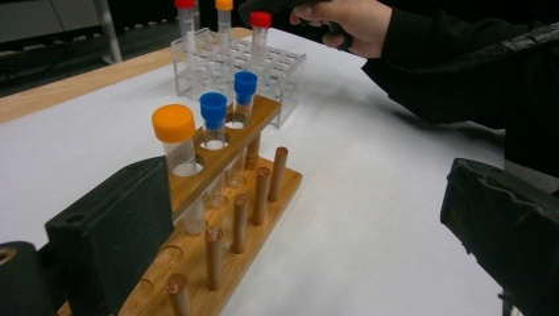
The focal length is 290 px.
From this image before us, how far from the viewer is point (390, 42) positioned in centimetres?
34.0

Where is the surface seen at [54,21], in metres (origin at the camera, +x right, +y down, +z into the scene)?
(-1.099, -0.670, 1.393)

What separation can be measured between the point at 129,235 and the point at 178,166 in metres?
0.101

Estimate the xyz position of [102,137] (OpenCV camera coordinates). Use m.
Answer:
(-0.196, -0.022, 0.316)

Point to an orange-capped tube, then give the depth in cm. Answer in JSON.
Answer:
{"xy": [176, 152], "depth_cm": 15.5}

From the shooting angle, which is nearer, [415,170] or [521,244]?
[521,244]

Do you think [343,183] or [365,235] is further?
[343,183]

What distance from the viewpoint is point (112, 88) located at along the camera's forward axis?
0.393 m

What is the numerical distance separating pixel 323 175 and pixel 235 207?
0.501ft

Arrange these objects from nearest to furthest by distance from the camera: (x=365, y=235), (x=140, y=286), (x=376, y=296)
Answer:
(x=140, y=286), (x=376, y=296), (x=365, y=235)

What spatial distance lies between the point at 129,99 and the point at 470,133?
48.0 cm

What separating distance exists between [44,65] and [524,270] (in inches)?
84.77

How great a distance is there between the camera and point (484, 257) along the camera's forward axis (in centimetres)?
7.3

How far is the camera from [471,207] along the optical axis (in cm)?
7.6

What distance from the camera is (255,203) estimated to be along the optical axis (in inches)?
8.54

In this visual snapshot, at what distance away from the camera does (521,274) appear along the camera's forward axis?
0.063 m

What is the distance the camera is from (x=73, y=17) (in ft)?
4.736

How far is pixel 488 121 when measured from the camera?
1.163ft
